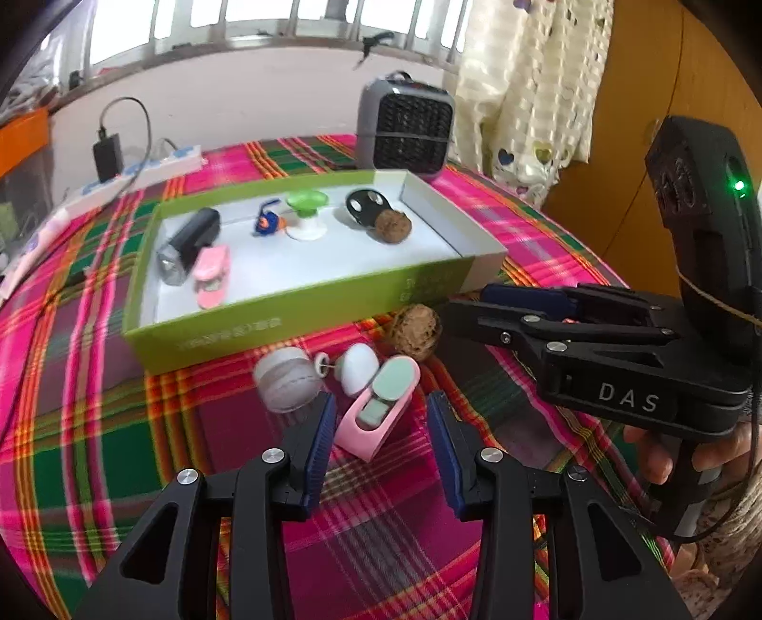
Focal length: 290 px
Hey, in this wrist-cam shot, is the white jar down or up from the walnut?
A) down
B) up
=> A
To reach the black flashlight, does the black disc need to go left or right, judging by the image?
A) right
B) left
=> B
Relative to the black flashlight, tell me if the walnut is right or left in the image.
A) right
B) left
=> A
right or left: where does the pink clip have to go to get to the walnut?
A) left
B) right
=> B
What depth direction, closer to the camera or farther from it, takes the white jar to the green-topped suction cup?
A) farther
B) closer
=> A
